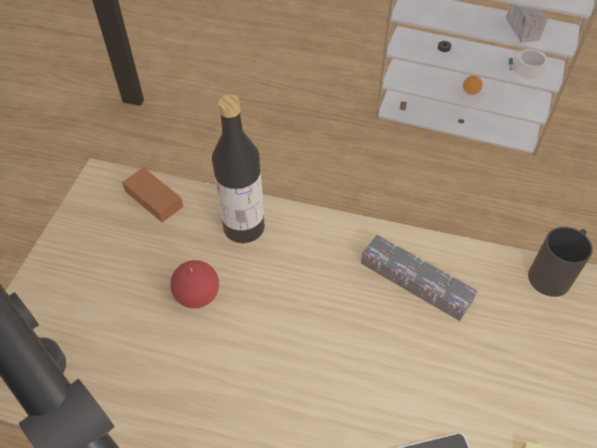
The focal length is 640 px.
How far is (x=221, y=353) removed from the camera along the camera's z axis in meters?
1.010

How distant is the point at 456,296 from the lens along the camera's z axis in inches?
40.51

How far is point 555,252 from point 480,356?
0.233 metres

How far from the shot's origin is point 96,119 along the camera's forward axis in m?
2.370

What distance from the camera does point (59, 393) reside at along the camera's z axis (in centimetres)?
58.5

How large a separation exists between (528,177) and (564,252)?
46.54 inches

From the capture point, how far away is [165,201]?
1.159 metres

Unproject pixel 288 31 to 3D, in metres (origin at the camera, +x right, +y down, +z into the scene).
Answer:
(-0.041, -0.812, 2.684)

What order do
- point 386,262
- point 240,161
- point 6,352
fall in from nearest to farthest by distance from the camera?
point 6,352
point 240,161
point 386,262

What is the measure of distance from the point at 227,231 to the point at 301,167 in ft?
3.672

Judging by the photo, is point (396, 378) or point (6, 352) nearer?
point (6, 352)

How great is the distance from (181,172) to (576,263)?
150.0cm

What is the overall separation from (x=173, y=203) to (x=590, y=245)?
70.9 centimetres

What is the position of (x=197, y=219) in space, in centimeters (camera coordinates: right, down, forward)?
(-18.6, -0.8, 117.0)

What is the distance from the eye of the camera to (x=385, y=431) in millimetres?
933

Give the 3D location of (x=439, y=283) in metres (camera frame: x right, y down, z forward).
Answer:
(0.232, 0.097, 1.044)

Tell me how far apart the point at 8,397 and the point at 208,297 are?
33.4 centimetres

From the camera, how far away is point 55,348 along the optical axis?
0.977 meters

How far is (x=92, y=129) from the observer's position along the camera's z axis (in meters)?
2.338

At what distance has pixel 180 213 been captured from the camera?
1179 millimetres

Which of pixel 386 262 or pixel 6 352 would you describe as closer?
pixel 6 352

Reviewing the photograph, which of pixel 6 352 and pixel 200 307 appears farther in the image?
pixel 200 307

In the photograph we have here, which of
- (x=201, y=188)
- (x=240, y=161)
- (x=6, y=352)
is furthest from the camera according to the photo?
(x=201, y=188)
